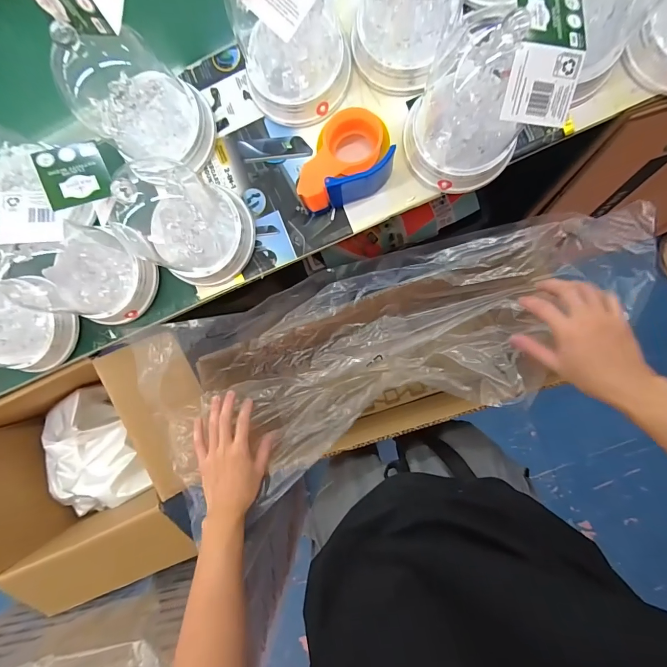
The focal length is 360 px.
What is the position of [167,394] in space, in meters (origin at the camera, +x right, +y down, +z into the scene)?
(-0.258, 0.095, 0.553)

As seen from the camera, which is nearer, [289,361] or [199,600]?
[199,600]

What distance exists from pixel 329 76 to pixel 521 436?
1.185 m

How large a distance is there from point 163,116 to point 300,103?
19.6 cm

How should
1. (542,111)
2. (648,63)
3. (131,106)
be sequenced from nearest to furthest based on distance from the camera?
(542,111) → (131,106) → (648,63)

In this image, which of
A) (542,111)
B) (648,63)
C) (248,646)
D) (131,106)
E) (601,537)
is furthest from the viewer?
(601,537)

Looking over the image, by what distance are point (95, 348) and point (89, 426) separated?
228 millimetres

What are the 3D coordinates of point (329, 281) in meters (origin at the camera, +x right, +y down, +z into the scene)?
(-0.007, -0.082, 0.579)

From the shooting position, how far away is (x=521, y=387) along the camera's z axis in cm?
49.8

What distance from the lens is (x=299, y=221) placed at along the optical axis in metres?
0.562

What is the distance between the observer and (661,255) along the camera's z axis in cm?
117.3

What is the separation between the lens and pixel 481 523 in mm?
343

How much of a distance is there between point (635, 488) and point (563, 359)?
3.810ft

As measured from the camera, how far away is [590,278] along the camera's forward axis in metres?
0.503

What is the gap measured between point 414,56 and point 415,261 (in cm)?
28.0

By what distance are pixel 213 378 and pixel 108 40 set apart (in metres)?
0.449

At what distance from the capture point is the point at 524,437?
122.1 cm

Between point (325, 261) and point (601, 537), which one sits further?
point (601, 537)

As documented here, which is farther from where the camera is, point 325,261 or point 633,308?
point 325,261

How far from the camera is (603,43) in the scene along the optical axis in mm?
458

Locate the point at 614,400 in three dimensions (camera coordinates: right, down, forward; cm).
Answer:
(29.5, 7.1, 38.6)

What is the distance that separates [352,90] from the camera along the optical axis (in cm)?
55.1

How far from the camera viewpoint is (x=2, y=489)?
689 mm
